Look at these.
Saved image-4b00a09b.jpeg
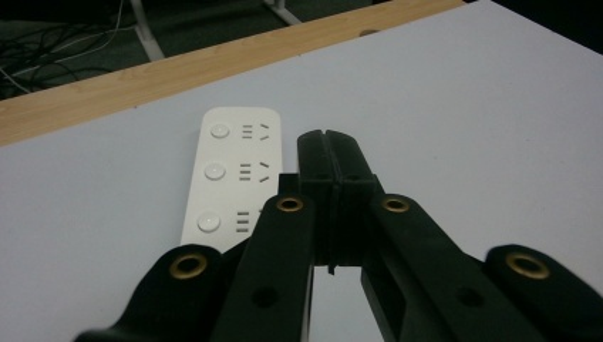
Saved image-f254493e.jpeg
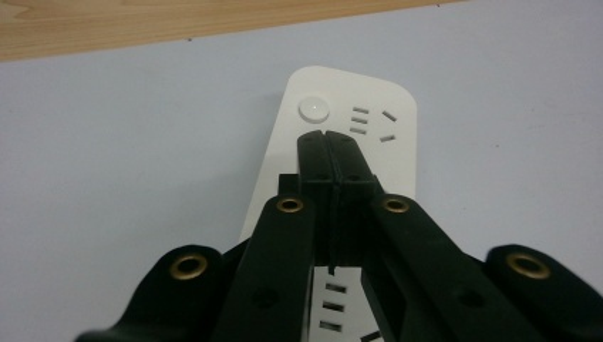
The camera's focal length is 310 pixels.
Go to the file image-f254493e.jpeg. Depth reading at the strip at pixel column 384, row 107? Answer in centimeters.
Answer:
15.4 centimeters
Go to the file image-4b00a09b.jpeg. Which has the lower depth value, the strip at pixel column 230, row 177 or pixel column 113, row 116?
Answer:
the strip at pixel column 230, row 177
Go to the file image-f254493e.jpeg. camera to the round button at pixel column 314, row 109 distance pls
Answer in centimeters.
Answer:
14.8 centimeters
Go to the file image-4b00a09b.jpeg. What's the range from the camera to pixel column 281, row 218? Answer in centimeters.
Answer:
7.2 centimeters
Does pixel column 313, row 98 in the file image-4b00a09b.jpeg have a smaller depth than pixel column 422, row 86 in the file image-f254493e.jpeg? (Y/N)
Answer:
N
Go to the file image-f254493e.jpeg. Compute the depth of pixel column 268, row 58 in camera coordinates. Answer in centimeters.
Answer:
20.8 centimeters
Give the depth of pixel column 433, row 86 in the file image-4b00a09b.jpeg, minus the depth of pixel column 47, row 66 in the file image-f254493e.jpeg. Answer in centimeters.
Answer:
18.7 centimeters
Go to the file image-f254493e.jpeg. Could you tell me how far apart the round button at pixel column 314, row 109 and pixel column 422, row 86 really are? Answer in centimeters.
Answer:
10.2 centimeters
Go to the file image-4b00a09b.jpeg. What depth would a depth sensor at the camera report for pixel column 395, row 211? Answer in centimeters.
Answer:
7.5 centimeters
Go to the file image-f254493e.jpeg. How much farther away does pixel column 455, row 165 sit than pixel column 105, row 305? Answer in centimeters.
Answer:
5.1 centimeters
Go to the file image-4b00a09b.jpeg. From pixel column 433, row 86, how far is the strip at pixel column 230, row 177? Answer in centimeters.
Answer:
27.9 centimeters
